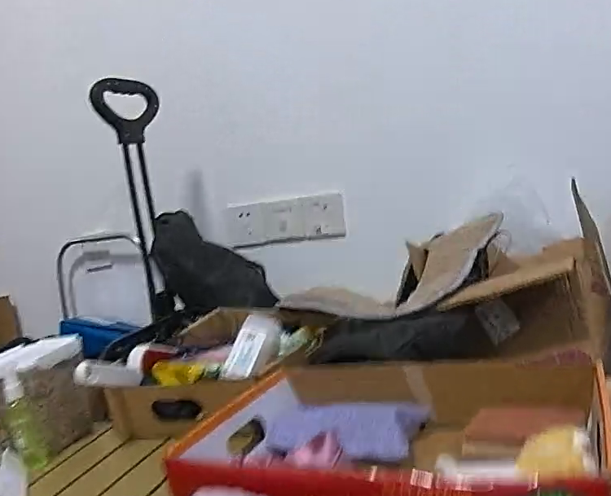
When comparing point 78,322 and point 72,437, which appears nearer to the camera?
point 72,437

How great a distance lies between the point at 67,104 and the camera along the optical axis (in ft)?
4.644

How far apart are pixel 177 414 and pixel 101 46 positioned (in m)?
1.042

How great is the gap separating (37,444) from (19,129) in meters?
1.086

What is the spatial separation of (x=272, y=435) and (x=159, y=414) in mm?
185

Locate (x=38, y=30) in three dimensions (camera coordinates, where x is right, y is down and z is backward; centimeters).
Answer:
(-70.6, -60.4, -142.5)

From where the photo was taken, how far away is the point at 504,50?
3.481ft

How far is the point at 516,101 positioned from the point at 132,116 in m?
0.817

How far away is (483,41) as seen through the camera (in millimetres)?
1073

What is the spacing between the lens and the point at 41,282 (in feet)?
4.956

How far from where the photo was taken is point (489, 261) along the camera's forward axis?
2.794ft

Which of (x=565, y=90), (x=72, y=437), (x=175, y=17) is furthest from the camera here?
(x=175, y=17)

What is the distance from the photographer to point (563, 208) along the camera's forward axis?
1.052 meters

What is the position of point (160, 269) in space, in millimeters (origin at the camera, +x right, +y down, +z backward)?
(-268, 31, -1103)

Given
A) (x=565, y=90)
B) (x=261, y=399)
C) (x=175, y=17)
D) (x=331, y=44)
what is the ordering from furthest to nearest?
(x=175, y=17), (x=331, y=44), (x=565, y=90), (x=261, y=399)

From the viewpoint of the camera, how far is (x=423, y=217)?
3.787ft

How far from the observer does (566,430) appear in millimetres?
408

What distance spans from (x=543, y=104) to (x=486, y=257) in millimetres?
391

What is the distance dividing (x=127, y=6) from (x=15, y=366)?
98.1 cm

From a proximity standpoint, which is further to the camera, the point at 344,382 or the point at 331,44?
the point at 331,44

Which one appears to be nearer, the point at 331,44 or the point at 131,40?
the point at 331,44

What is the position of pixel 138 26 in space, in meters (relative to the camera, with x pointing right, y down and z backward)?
(-0.398, -0.532, -1.325)

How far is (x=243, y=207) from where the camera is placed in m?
1.286
